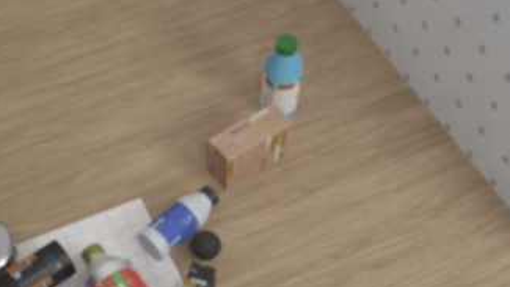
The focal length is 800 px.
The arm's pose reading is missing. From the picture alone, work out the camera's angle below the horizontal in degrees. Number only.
52

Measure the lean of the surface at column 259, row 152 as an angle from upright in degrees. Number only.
1

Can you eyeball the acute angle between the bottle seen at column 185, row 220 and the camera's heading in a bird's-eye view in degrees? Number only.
37

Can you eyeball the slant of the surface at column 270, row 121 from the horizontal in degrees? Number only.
0

